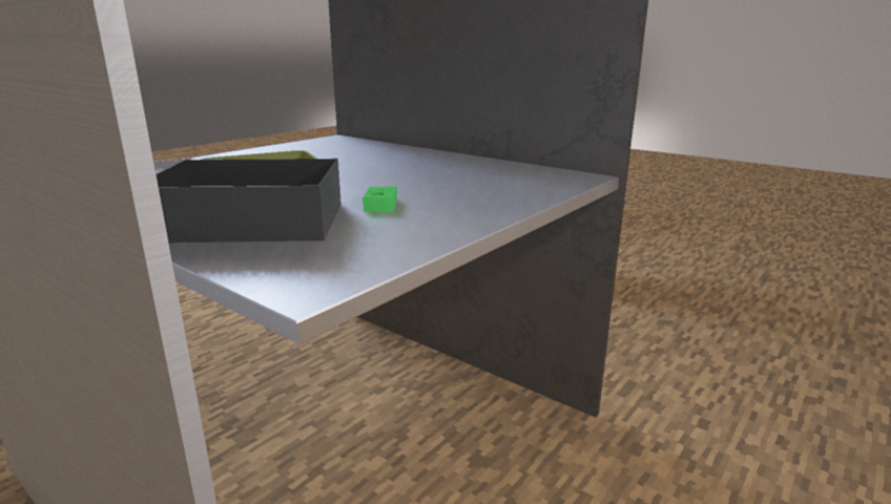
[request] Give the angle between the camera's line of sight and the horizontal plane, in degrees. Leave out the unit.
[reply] 21
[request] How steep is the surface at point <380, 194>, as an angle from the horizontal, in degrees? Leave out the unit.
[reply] 5
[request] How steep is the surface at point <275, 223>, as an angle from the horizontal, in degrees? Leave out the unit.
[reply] 90
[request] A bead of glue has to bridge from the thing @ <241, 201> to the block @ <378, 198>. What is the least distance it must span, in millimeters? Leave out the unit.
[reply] 46
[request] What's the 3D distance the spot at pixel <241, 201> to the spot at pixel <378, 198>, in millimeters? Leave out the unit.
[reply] 249
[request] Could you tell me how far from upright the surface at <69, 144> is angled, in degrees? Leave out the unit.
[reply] 0
